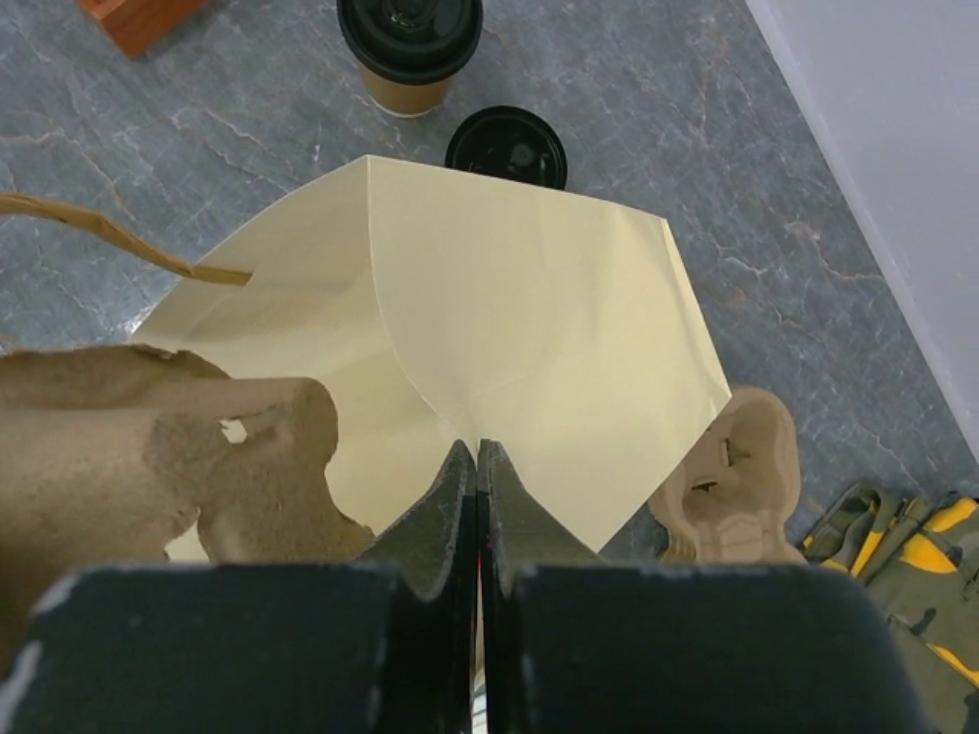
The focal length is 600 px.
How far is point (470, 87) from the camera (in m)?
0.464
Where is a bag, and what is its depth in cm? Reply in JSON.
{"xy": [909, 549], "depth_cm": 48.7}
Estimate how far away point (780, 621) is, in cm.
3.2
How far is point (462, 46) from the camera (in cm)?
36.5
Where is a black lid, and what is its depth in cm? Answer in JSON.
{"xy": [505, 141], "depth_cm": 44.6}
